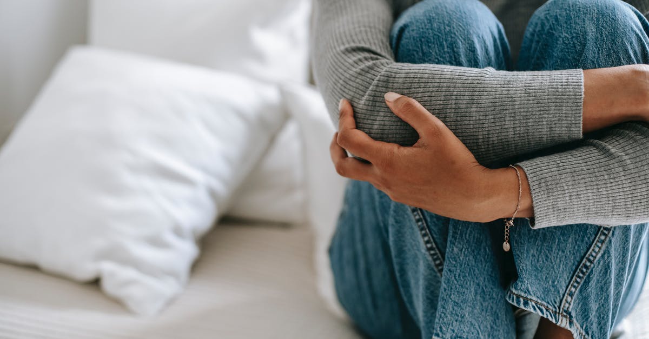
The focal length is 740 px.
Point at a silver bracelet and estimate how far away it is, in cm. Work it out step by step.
Pixel: (511, 220)
Edges: (505, 251), (518, 168)
Apparent size = √((518 − 505)² + (251 − 168)²) = 84 px
Real size ≈ 6.7 cm
Distance = focal length × real size ÷ apparent size = 740 × 6.7 ÷ 84 = 59.0 cm
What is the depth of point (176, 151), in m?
0.79
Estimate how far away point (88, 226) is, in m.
0.74
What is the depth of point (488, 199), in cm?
55.4
